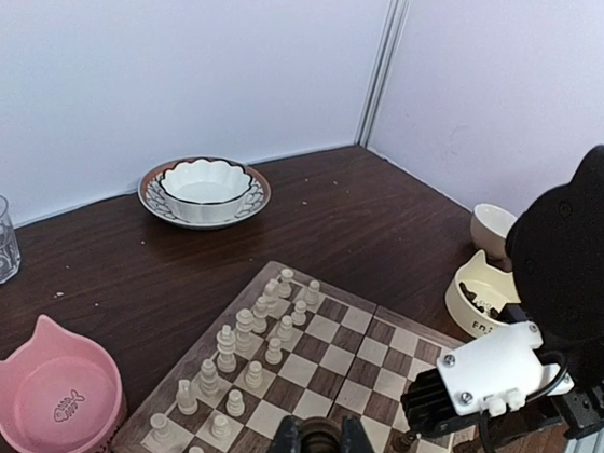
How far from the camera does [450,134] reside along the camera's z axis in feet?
2.55

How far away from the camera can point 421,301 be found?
47.1cm

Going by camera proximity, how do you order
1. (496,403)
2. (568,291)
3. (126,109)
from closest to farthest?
(568,291) → (496,403) → (126,109)

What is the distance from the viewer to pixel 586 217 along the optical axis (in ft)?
0.31

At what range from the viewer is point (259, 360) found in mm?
327

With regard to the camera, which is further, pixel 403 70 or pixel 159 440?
pixel 403 70

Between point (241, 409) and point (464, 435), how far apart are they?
0.698ft

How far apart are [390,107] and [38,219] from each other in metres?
0.82

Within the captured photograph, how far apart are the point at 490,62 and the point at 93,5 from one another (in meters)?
0.74

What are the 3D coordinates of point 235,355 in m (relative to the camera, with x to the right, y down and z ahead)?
(-0.064, 0.122, 0.328)

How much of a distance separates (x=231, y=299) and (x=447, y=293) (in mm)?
295

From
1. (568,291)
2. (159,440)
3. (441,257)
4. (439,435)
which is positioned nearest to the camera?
(568,291)

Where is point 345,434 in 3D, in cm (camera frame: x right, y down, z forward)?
(1.0, 5.0, 7.8)

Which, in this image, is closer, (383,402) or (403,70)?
(383,402)

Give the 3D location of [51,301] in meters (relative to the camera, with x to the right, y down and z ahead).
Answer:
(-0.299, 0.084, 0.355)

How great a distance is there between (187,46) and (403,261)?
48.7cm

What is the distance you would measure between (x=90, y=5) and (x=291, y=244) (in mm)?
460

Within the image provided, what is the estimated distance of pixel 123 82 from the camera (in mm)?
485

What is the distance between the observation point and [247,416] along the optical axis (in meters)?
0.28

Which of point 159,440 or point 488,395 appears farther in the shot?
point 159,440

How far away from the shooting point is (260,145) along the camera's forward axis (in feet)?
2.44

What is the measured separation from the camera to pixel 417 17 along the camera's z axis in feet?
2.45

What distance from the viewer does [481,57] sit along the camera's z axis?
66.6 centimetres
